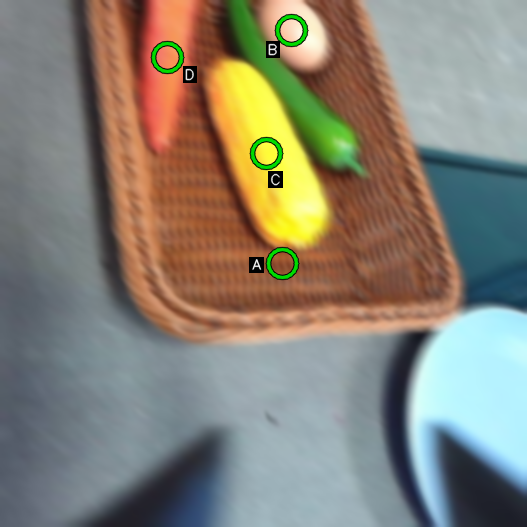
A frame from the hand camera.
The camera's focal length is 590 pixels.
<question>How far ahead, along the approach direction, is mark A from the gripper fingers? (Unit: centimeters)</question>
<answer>24.5 centimetres</answer>
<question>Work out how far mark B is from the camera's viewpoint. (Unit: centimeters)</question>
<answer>41.2 centimetres</answer>
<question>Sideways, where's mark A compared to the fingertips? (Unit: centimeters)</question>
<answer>3.0 centimetres to the left</answer>
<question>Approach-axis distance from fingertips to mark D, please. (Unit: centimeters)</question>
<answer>27.0 centimetres</answer>
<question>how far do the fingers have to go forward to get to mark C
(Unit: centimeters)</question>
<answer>23.9 centimetres</answer>
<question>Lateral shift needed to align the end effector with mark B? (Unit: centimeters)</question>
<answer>2.7 centimetres to the left</answer>
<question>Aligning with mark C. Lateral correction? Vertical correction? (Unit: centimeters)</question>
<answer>3.7 centimetres to the left, 3.0 centimetres up</answer>
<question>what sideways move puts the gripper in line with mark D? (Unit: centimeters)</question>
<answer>9.6 centimetres to the left</answer>
